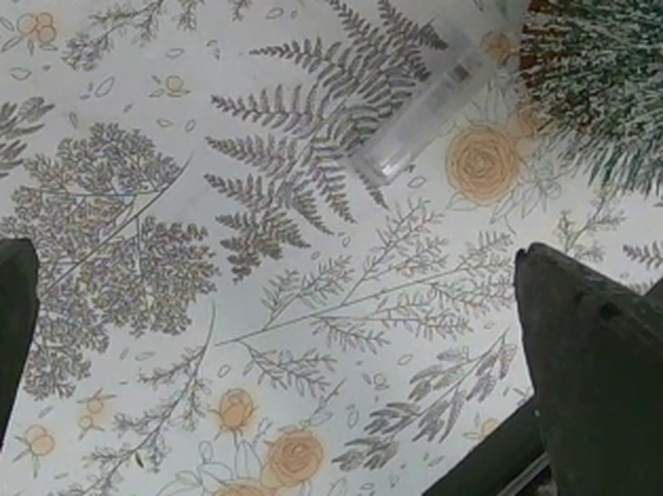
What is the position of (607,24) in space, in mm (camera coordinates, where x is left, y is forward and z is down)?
(-106, 316, -87)

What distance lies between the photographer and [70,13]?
0.363 metres

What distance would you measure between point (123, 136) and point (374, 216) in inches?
5.06

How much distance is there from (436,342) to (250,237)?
0.110 m

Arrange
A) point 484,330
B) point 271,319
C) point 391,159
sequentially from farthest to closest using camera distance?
point 484,330, point 271,319, point 391,159

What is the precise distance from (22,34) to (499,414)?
30.4 centimetres

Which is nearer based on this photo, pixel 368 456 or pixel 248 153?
pixel 248 153

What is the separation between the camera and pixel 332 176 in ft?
1.325

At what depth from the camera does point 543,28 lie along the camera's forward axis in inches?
15.32

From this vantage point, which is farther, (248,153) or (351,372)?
(351,372)

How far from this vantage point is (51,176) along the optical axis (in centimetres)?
37.3

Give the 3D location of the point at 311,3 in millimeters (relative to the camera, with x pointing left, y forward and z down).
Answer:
(10, 388, -118)

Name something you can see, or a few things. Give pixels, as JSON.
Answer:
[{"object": "small clear tube", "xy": [417, 117]}]

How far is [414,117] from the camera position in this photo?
15.09 inches

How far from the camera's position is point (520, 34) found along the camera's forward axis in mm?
414

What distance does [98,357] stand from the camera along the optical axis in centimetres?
39.2

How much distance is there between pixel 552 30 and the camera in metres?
0.370
